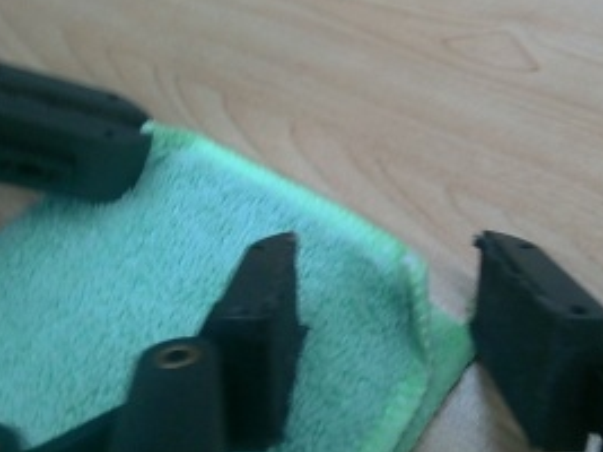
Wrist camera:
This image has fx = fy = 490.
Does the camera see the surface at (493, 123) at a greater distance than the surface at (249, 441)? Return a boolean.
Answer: true
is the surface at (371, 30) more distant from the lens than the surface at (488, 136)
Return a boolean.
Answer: true
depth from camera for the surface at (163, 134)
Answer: Roughly 14.6 cm from the viewpoint.
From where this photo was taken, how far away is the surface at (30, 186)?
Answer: The depth is 13.7 cm.
